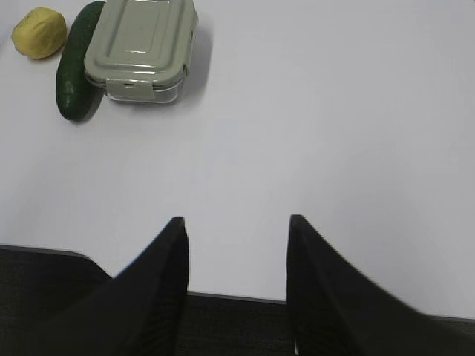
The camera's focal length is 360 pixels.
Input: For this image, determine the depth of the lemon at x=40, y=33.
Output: 41.9 centimeters.
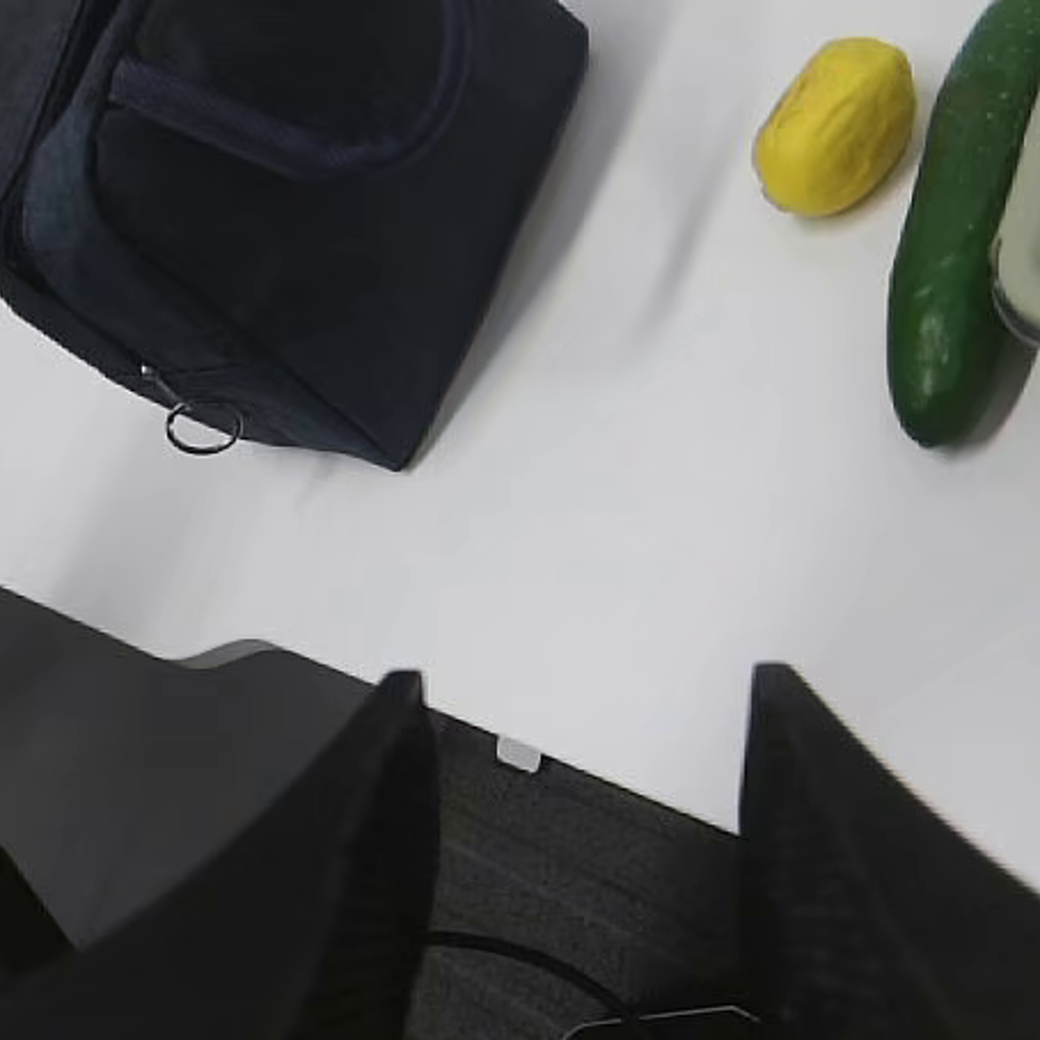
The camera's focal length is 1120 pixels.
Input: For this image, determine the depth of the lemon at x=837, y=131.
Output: 39.8 centimeters.
